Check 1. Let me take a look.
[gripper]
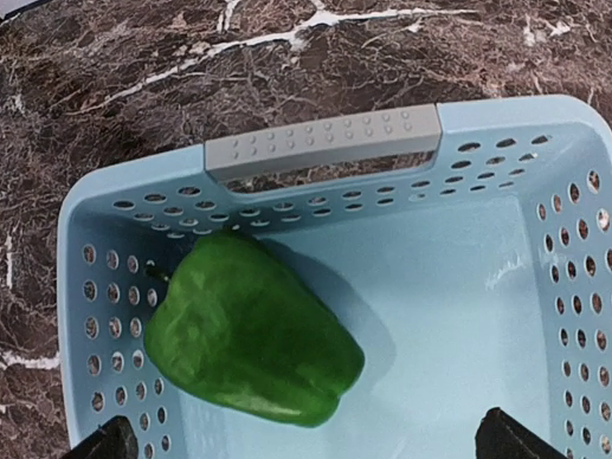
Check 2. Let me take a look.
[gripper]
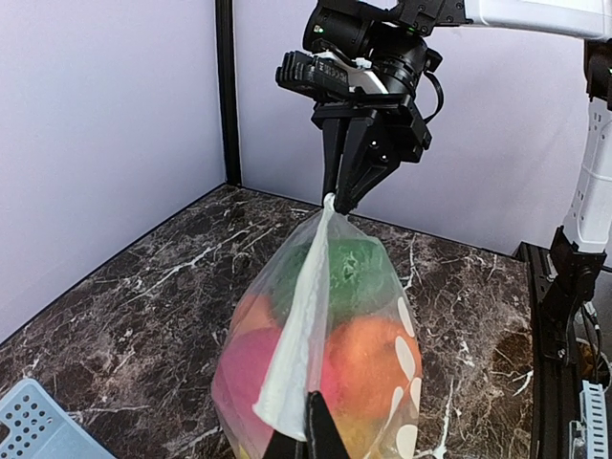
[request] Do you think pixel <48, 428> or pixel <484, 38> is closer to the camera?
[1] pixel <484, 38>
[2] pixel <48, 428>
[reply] [2] pixel <48, 428>
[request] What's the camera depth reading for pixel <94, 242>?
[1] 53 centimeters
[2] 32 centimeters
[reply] [1] 53 centimeters
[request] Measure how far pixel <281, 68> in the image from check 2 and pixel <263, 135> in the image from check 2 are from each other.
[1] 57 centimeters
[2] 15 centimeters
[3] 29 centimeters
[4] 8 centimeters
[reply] [1] 57 centimeters
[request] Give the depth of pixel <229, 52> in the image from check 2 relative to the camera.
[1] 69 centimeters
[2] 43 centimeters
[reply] [1] 69 centimeters
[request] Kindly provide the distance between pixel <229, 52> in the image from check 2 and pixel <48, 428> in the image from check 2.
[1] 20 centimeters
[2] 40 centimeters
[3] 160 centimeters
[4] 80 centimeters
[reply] [4] 80 centimeters
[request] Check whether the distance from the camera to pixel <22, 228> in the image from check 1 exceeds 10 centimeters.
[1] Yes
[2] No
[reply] [1] Yes
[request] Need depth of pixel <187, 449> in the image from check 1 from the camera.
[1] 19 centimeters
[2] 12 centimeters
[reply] [1] 19 centimeters
